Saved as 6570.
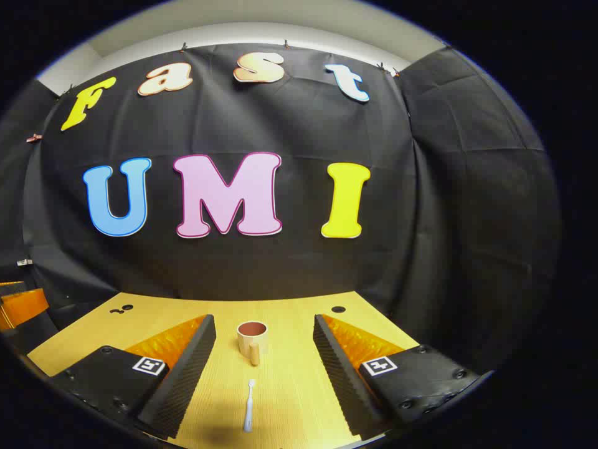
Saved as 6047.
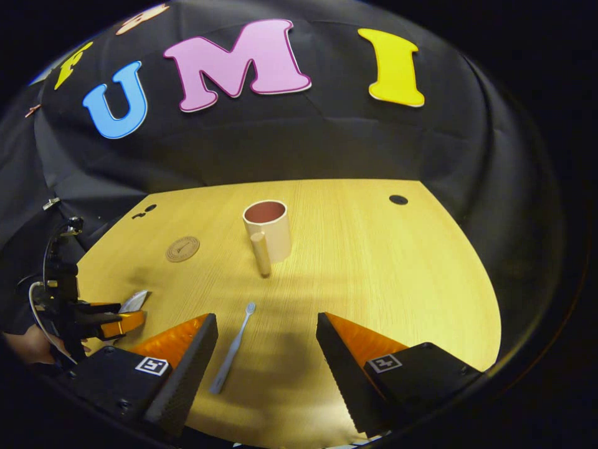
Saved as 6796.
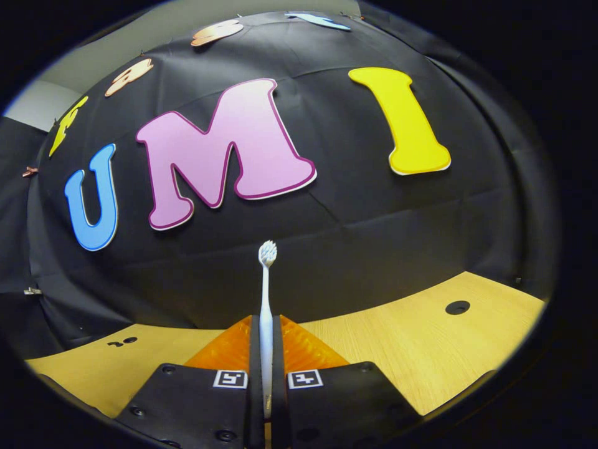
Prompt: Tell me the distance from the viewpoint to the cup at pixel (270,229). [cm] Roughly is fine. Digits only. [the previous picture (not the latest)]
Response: 31

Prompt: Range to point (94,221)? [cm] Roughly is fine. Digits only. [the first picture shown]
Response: 45

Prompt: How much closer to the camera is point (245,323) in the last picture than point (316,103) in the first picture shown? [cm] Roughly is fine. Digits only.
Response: 49

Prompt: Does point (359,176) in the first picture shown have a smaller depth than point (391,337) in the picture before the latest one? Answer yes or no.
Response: no

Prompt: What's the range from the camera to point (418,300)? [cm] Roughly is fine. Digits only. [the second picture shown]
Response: 25

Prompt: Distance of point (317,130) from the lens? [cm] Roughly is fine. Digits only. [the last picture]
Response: 33

